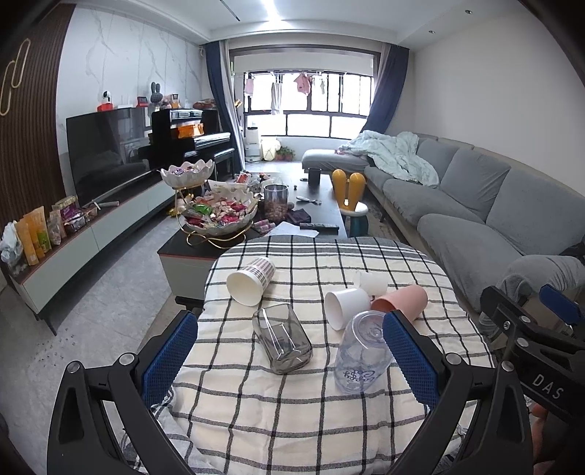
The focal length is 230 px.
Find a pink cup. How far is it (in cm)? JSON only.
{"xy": [402, 301], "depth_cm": 33.9}
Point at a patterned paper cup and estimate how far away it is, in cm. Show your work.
Position in the image: (250, 281)
Opposite edges: (235, 271), (266, 287)
Size in pixels = √((266 - 235)² + (287 - 271)²) = 35 px
True size ≈ 6.4 cm
Depth = focal length × true size / size in pixels = 230 × 6.4 / 35 = 42.1 cm
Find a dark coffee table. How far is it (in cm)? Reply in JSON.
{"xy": [317, 215], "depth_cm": 102.3}
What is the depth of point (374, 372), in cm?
22.7
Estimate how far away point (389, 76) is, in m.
2.388
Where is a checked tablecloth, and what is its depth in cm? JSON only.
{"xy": [292, 413], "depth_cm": 24.5}
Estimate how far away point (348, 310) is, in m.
0.346
